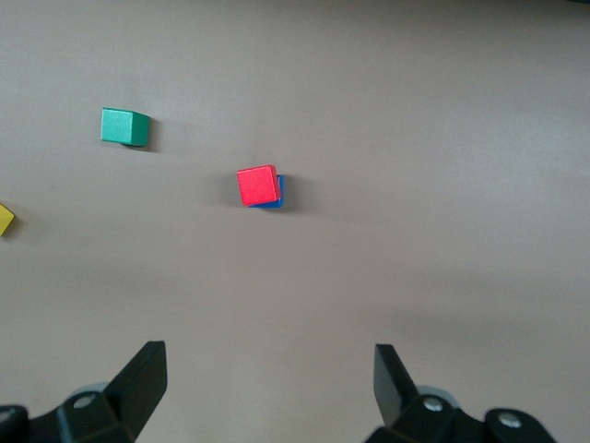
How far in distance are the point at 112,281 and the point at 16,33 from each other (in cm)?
43.3

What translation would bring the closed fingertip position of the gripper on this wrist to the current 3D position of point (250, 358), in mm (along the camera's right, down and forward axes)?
(-72, 180, 465)

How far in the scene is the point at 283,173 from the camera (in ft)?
1.902

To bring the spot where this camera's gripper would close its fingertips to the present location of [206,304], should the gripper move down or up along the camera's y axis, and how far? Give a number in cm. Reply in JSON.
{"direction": "down", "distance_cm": 8.1}

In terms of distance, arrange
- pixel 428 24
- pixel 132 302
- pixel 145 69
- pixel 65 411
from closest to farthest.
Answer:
pixel 65 411 → pixel 428 24 → pixel 145 69 → pixel 132 302

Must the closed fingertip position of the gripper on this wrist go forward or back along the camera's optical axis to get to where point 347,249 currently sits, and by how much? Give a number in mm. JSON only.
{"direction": "forward", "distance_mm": 427}

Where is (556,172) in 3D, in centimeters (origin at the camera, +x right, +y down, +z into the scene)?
(40.6, -8.0, 55.4)

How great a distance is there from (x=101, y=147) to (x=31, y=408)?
1.686 feet

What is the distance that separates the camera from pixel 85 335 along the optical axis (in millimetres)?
642

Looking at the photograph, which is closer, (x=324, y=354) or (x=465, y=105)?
(x=465, y=105)

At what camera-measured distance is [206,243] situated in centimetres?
60.4

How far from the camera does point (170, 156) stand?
1.926 feet

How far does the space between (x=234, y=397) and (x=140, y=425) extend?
575mm

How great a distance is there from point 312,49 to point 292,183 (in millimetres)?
209

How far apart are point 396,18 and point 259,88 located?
233 millimetres

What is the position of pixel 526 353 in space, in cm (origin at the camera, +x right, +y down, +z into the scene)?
(38.8, 22.1, 59.7)

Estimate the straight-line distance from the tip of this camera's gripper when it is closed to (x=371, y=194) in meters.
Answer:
0.445

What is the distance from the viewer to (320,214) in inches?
23.06

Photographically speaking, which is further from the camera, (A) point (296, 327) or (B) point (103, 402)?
(A) point (296, 327)

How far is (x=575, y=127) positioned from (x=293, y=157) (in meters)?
0.437

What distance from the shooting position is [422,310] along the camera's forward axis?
23.53 inches

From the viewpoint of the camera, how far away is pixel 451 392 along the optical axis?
0.615 m

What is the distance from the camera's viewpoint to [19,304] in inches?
25.25

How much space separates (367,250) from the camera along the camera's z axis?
1.933 feet

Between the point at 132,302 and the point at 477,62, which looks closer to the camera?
the point at 477,62

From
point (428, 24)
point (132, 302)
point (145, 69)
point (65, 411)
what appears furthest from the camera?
point (132, 302)

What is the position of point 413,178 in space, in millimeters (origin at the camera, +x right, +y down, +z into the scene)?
(185, -71, 569)
